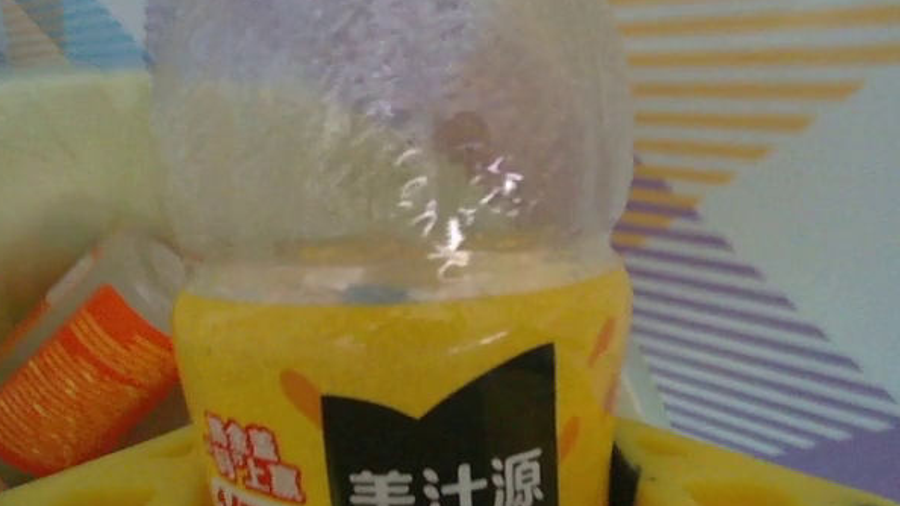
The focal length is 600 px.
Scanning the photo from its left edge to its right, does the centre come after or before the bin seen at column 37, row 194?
after
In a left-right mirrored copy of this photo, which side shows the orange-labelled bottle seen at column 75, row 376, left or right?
right
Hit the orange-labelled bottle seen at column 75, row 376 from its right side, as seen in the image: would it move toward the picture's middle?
no
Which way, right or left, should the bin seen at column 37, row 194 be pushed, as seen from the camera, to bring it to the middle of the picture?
right
